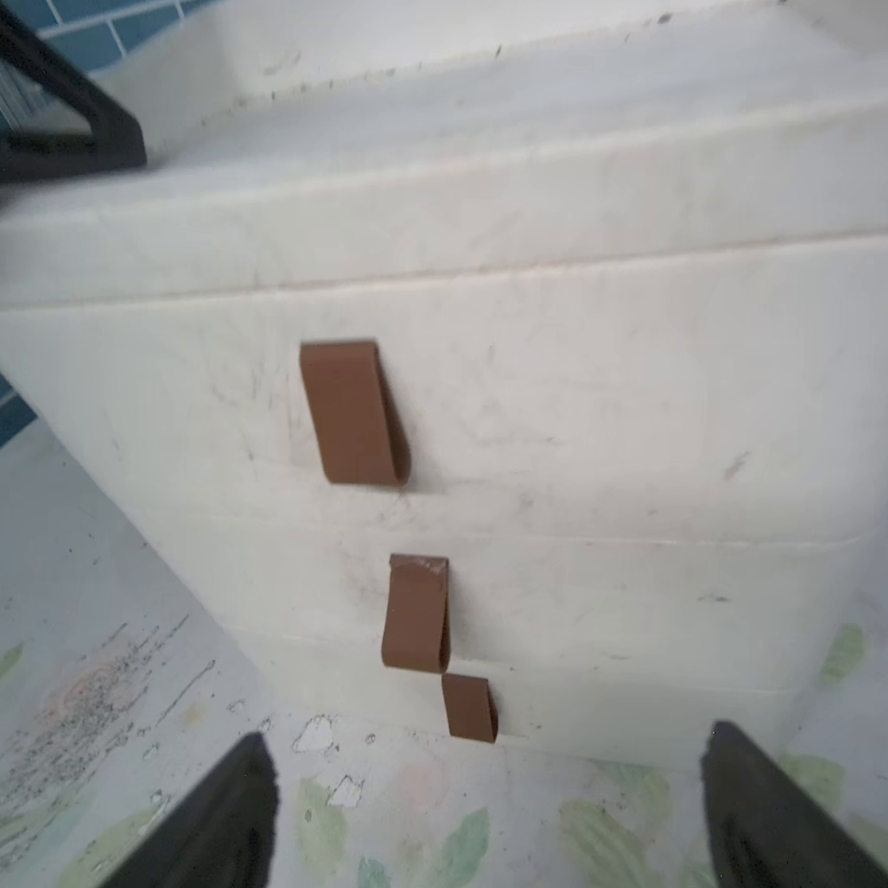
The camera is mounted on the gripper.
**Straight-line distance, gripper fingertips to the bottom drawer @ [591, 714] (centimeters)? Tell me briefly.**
About 15.2 cm.

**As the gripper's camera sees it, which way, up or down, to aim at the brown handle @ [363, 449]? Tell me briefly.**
Looks like up.

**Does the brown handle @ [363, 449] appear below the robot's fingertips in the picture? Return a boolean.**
False.

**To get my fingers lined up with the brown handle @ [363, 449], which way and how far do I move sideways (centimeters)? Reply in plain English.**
3.0 cm to the left to line up with the brown handle @ [363, 449].

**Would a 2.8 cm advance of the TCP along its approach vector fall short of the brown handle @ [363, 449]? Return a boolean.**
True

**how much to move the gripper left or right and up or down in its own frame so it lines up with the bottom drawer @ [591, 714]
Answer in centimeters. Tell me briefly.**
Go 4.8 cm to the right and 11.0 cm down.

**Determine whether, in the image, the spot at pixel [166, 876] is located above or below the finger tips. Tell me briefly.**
The spot at pixel [166, 876] appears below the finger tips in the image.

